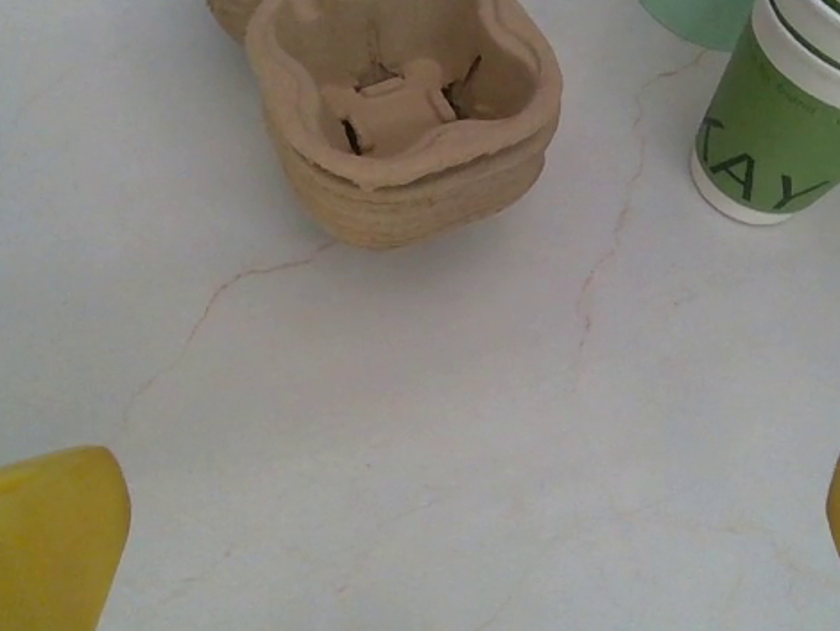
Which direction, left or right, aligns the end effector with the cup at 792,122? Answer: right
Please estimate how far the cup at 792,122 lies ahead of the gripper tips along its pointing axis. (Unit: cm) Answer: 20.0
